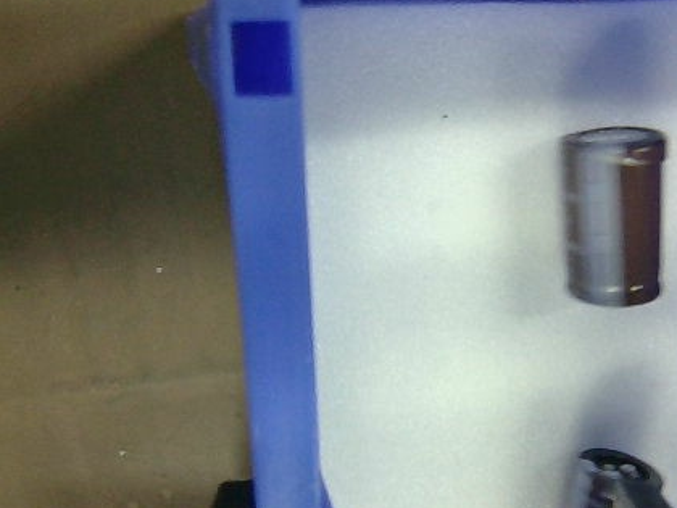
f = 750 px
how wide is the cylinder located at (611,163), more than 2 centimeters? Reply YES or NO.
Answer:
YES
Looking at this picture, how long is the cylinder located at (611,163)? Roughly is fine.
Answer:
6 centimeters
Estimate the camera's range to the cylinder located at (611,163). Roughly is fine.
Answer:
24 centimeters
